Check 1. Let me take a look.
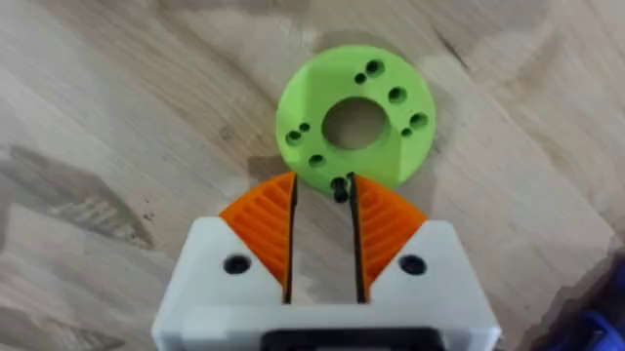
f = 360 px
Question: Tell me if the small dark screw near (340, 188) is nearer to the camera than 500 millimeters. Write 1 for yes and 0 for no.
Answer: 1

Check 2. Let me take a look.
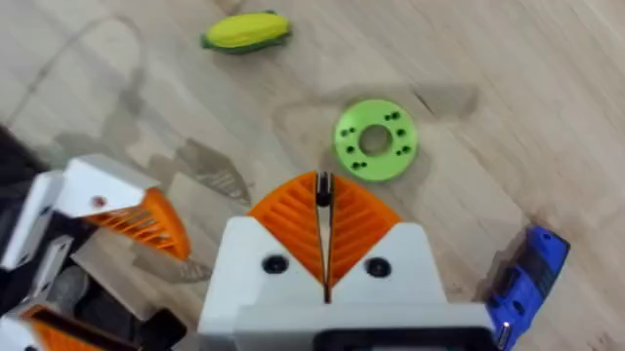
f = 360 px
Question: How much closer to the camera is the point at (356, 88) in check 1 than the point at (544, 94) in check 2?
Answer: 201 millimeters

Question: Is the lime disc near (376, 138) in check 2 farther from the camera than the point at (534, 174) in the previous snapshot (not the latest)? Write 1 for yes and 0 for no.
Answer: 1

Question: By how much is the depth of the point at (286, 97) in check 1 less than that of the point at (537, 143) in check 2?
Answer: 209 millimeters

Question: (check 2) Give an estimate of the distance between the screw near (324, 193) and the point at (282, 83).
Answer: Approx. 248 millimeters

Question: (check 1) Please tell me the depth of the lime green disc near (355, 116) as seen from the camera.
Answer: Approx. 213 millimeters

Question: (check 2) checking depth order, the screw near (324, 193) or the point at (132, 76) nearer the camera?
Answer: The screw near (324, 193)

